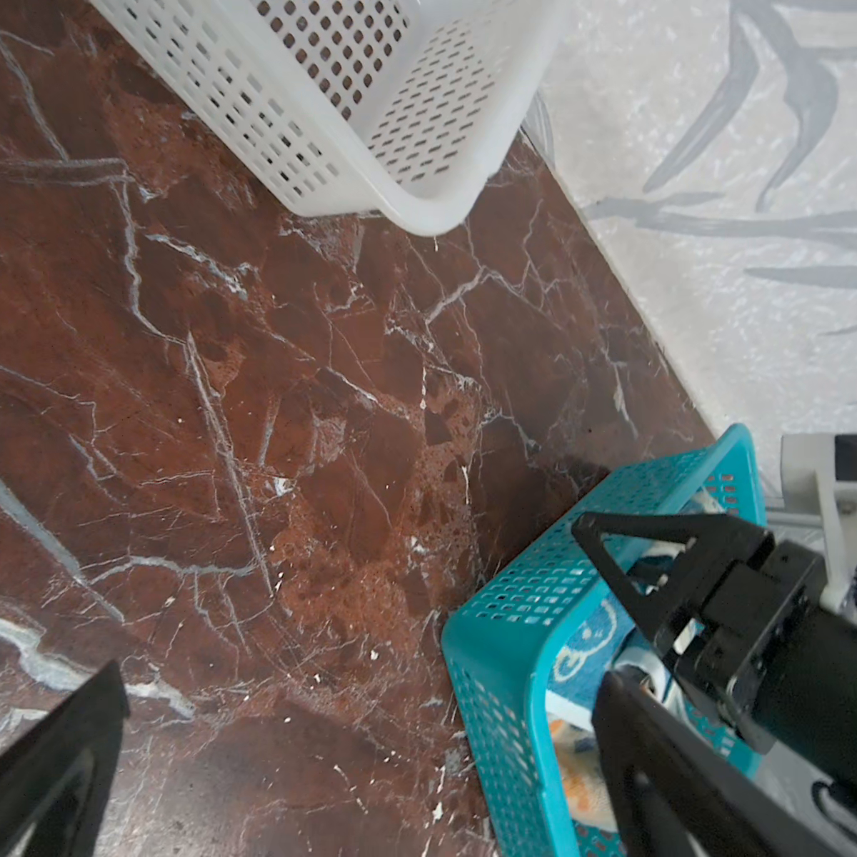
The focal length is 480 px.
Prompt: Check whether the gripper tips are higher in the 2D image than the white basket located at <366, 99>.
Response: No.

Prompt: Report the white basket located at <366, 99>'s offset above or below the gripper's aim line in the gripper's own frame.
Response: Up: 4.9 inches.

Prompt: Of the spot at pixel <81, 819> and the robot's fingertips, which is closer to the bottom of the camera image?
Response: The spot at pixel <81, 819>.

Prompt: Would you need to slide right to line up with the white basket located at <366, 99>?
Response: Yes.

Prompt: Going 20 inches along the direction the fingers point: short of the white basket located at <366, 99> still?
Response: No.

